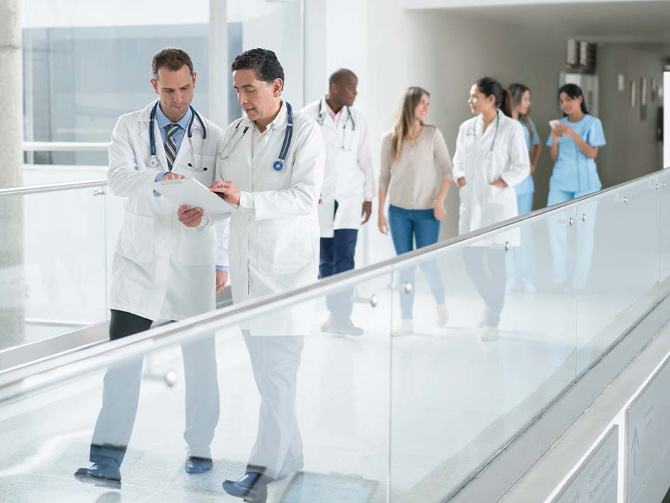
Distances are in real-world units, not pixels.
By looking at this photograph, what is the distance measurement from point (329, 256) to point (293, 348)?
5.00 meters

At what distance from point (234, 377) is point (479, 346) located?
55.0 inches

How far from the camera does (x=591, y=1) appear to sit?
9.46 meters

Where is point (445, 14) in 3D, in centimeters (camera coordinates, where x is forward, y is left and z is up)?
(1073, -113, 242)

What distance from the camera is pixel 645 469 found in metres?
5.38

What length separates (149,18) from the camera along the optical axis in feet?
32.5

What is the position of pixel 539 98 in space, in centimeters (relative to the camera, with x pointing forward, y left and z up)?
(1410, -275, 205)

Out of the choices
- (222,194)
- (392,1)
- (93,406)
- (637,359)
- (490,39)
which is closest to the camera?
(93,406)

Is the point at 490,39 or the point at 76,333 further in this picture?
the point at 490,39

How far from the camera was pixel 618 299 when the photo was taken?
215 inches

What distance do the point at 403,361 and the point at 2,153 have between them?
513 cm

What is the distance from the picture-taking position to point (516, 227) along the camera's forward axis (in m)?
3.80

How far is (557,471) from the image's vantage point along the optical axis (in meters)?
3.83

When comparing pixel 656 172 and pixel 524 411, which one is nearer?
pixel 524 411

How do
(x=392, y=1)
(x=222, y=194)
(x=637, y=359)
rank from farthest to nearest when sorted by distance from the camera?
1. (x=392, y=1)
2. (x=637, y=359)
3. (x=222, y=194)

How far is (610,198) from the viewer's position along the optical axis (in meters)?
5.03

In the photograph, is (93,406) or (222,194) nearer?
(93,406)

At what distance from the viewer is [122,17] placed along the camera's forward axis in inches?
391

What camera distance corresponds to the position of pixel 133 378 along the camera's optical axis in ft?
6.43

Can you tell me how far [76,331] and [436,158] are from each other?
2.82m

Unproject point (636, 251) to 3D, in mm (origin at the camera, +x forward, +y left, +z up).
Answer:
(5870, -1686, -2)

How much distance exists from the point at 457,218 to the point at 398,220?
13.5ft

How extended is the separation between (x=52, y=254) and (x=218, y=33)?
272 centimetres
